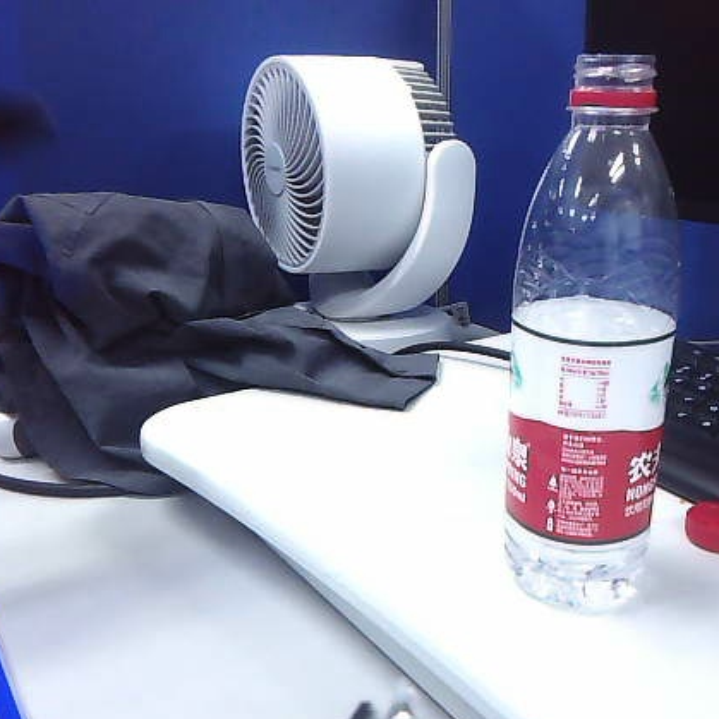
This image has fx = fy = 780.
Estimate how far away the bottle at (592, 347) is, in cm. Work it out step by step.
Real size: about 22.4 cm
Edge pixels: (578, 610), (609, 54)
Apparent size = sqrt((609 - 578)^2 + (610 - 54)^2) = 557 px
Distance = focal length * real size / apparent size = 780 * 22.4 / 557 = 31.4 cm
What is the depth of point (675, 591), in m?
0.362
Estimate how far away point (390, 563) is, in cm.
38.0
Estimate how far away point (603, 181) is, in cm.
28.2
